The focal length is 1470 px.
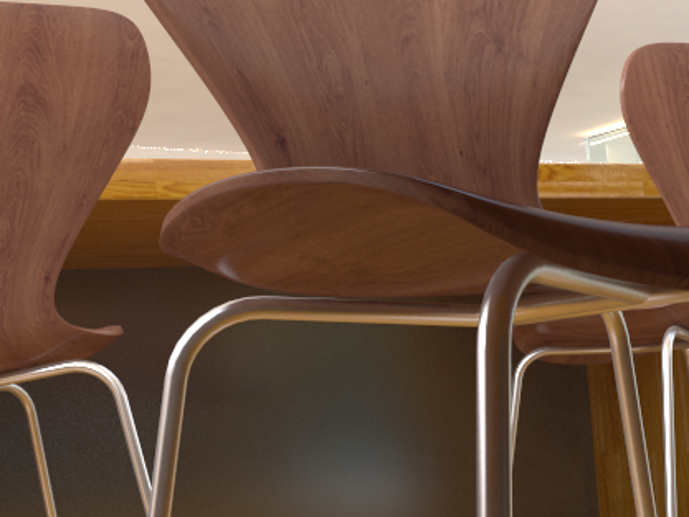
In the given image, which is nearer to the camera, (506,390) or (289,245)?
(506,390)

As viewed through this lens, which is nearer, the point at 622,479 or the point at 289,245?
the point at 289,245

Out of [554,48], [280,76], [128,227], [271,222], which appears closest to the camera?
[271,222]

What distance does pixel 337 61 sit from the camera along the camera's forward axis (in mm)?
848

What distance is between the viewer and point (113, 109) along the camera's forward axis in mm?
1387

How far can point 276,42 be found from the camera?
32.6 inches

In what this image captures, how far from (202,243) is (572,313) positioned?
18 centimetres

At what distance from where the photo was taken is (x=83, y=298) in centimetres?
241

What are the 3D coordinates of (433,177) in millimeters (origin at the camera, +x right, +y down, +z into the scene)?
(52, -47, 856)

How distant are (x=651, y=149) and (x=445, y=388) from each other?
1094 millimetres

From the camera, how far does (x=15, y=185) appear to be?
1.33 metres

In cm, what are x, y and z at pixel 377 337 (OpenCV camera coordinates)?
(6, 15, 267)

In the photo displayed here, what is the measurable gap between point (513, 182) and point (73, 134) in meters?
0.60

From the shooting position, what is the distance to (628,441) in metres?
0.92

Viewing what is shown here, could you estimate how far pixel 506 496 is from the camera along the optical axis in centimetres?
50

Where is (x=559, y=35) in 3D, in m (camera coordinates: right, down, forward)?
(0.13, -0.14, 0.93)

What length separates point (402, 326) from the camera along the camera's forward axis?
2.70 meters

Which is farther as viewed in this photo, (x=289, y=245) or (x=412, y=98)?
(x=412, y=98)

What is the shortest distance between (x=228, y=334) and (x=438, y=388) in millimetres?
437

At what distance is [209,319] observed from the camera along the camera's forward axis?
77 cm

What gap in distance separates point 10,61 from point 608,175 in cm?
98

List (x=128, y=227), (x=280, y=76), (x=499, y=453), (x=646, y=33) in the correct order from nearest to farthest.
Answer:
(x=499, y=453), (x=280, y=76), (x=128, y=227), (x=646, y=33)

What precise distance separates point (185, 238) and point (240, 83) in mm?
157
